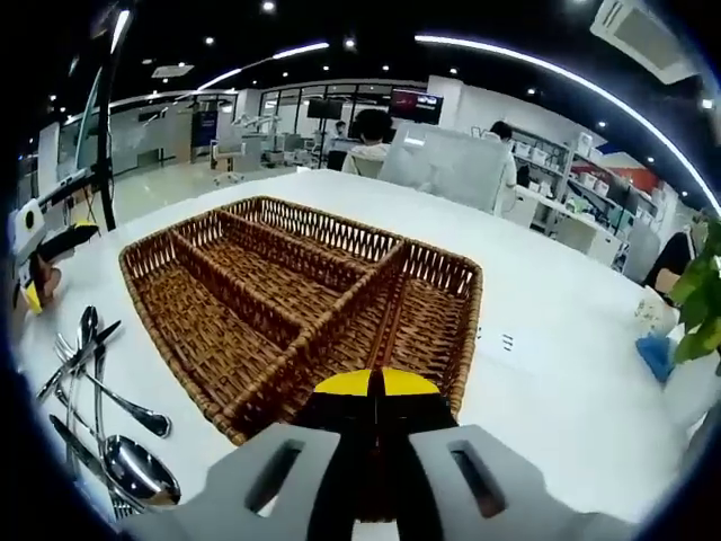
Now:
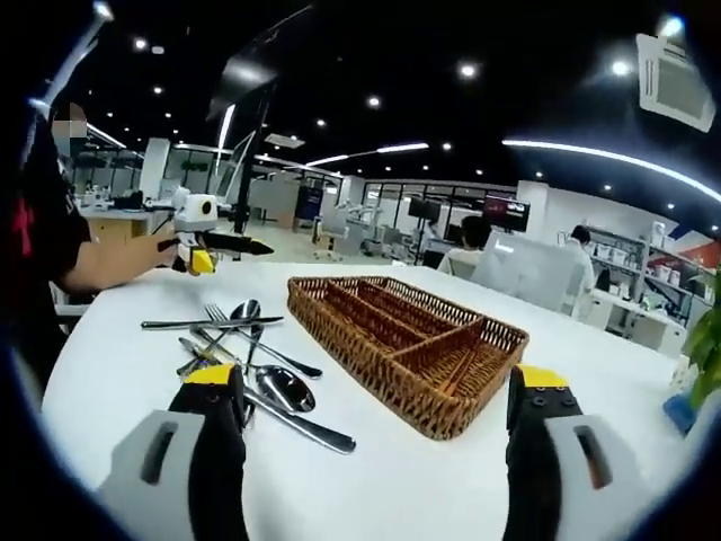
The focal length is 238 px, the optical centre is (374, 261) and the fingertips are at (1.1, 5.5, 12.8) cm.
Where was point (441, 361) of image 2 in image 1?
[345, 342]
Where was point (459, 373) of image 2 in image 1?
[380, 363]
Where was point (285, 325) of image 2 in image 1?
[127, 330]
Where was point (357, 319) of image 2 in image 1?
[211, 288]
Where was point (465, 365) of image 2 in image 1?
[389, 340]
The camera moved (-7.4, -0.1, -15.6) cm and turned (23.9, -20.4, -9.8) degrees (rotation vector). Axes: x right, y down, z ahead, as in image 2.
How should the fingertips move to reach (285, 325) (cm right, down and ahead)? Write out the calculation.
Match in image 1: (127, 330)
Lens distortion: too large to triangulate
Estimated depth ≈ 34.2 cm
Right of the camera ≈ -13.8 cm
Down from the camera ≈ 9.9 cm
From the fingertips = (right, down, depth) - fingertips = (-13.8, 9.9, 34.2) - (1.1, 5.5, 12.8) = (-14.9, 4.4, 21.4) cm
Between the fingers? no
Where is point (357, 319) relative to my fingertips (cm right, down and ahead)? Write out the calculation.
Match in image 1: (211, 288)
Lens distortion: too large to triangulate
Estimated depth ≈ 37.9 cm
Right of the camera ≈ -2.7 cm
Down from the camera ≈ 9.4 cm
From the fingertips = (right, down, depth) - fingertips = (-2.7, 9.4, 37.9) - (1.1, 5.5, 12.8) = (-3.8, 3.9, 25.1) cm
Between the fingers? no
